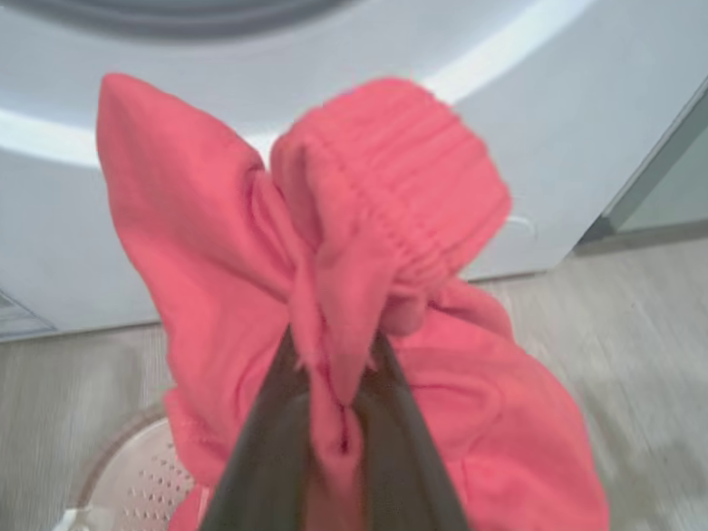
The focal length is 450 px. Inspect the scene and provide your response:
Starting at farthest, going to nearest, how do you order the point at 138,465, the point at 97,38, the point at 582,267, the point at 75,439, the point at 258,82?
the point at 582,267, the point at 75,439, the point at 138,465, the point at 258,82, the point at 97,38

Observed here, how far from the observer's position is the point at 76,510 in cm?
25.7

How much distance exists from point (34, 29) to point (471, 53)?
223 mm

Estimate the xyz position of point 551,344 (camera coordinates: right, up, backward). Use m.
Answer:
(0.208, -0.083, -0.473)

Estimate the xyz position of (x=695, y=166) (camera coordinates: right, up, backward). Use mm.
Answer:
(284, 83, -365)

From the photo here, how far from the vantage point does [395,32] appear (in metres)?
0.237

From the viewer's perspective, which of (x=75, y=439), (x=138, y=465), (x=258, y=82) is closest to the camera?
(x=258, y=82)

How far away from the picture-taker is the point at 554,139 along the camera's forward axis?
30.3cm

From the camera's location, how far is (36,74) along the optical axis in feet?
0.734

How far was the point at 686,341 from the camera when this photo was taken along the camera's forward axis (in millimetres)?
477

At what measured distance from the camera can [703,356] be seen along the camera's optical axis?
46.7 cm

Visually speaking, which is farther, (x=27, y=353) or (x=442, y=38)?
(x=27, y=353)

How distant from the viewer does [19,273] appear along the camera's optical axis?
0.344m

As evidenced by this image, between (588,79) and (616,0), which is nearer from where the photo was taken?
(616,0)

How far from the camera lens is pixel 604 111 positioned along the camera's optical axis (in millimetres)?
285

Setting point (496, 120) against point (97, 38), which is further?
point (496, 120)

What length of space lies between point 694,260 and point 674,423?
214mm

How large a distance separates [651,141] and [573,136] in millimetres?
69

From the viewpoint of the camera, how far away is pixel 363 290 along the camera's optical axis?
0.270ft

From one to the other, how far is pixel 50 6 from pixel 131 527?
31.3 cm

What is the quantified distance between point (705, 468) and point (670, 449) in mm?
34

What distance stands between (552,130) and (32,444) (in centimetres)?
52.7

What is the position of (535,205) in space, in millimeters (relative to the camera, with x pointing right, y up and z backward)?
(150, 50, -370)
